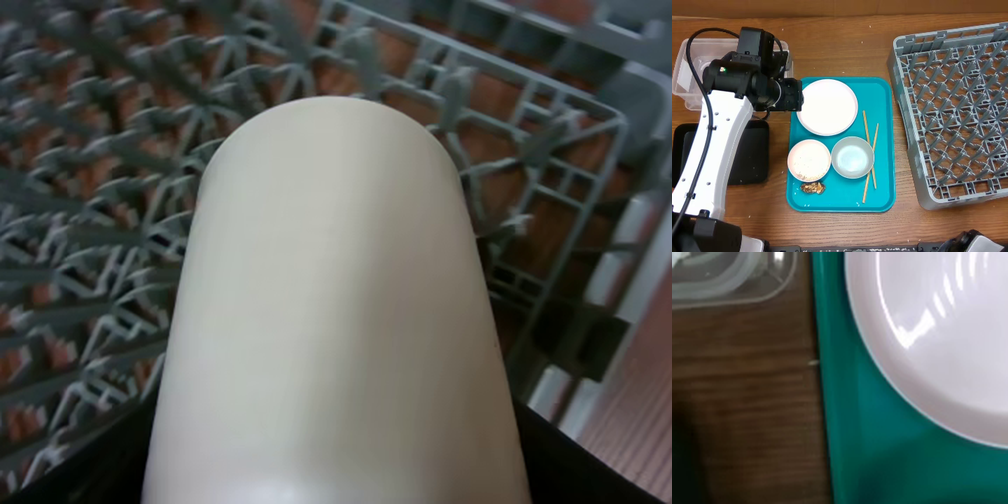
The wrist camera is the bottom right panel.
Input: Guess how far point (x=700, y=372) is from the lens. [cm]
Output: Roughly 29.8 cm
Input: Depth to point (x=725, y=313), please. [cm]
Output: Roughly 29.4 cm
Input: Now find how far point (x=700, y=372) is from point (x=946, y=315). [cm]
Output: Roughly 12.3 cm
Input: For this image, determine the depth of point (x=959, y=287). [cm]
Output: Roughly 28.1 cm
Input: What's the z-distance of point (x=876, y=432) from the camera? [cm]
Output: Roughly 29.6 cm
Input: Quick one: depth of point (x=883, y=469)? [cm]
Output: Roughly 29.8 cm
Input: Distance from point (x=827, y=389) to point (x=883, y=469)? [cm]
Output: Roughly 5.2 cm
